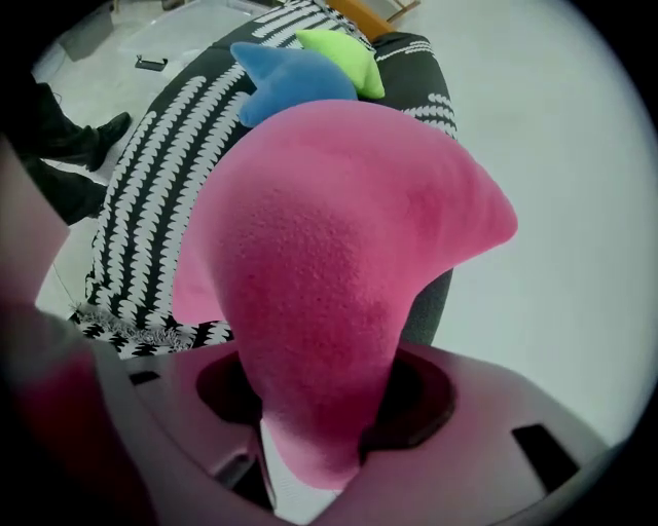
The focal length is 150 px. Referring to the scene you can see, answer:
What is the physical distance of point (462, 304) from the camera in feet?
0.73

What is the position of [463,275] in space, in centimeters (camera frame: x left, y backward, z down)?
(-25.8, -23.2, 3.4)

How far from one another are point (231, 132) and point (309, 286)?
39.0cm

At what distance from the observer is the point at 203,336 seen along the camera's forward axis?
26.3 centimetres

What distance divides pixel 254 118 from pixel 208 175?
5.74 inches

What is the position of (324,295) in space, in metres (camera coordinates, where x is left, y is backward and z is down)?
(0.000, -0.051, 0.013)

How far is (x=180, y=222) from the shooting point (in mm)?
234

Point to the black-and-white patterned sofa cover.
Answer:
(155, 176)

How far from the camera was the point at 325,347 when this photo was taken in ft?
0.16

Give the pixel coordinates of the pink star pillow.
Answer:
(339, 268)

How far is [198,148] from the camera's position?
22.5 cm

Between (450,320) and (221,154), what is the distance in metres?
0.55

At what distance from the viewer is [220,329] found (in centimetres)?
28.7

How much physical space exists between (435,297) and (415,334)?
7.7 centimetres

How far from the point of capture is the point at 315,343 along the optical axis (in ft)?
0.16

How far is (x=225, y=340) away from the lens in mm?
288
